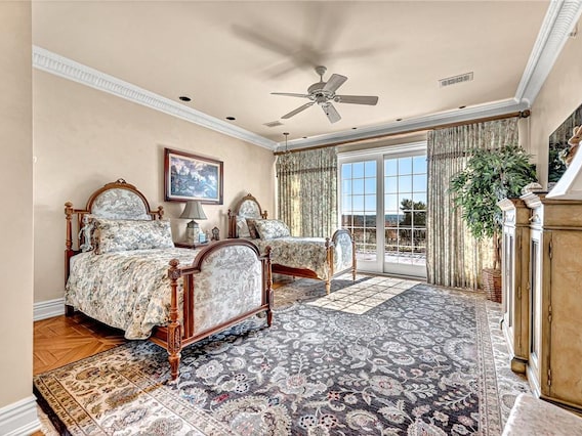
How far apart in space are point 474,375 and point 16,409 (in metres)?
2.76

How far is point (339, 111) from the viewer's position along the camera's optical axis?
463cm

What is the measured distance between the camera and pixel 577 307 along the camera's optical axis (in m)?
1.59

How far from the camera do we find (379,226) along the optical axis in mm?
5605

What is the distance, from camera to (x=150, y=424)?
63.3 inches

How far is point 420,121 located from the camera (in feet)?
16.2

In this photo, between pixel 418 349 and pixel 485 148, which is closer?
pixel 418 349

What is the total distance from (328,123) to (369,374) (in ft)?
13.8

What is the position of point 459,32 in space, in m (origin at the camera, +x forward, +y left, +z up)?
(2.63, -1.53, 1.68)

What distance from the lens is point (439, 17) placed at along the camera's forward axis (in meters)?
2.45

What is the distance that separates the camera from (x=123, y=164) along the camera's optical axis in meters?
3.96

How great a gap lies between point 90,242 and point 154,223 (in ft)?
2.29

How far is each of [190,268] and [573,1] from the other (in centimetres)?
349

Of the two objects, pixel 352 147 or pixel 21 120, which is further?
pixel 352 147

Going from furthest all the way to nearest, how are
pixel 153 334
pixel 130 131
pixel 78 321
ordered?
pixel 130 131 → pixel 78 321 → pixel 153 334

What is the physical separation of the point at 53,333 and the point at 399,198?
17.1 ft

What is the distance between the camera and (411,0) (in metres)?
2.26

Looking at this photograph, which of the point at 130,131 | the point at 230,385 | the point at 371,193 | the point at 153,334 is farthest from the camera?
the point at 371,193

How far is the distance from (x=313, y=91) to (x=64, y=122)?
286 centimetres

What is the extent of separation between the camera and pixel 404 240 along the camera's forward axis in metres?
5.36

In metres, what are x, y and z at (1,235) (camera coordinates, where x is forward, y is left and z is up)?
(1.48, 1.44, -0.09)

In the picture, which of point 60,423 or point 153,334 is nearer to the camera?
point 60,423

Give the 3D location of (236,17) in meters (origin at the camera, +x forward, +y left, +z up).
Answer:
(2.50, 0.46, 1.70)
